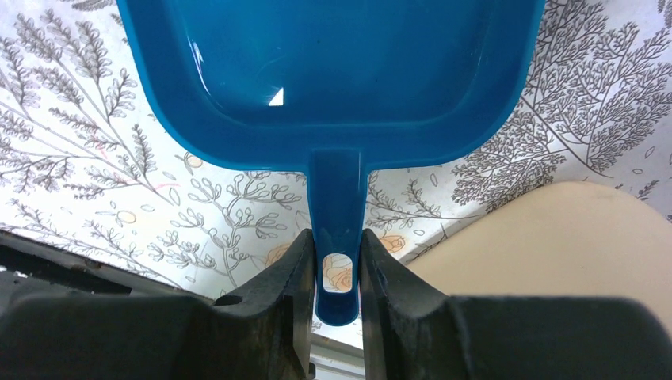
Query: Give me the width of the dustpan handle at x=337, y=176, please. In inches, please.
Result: Close to 0.7 in.
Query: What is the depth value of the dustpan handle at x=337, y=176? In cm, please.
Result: Around 12.1 cm.
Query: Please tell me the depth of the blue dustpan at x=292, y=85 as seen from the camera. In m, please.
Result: About 0.127 m.
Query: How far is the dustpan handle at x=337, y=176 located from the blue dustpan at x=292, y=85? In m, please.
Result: I get 0.038 m.
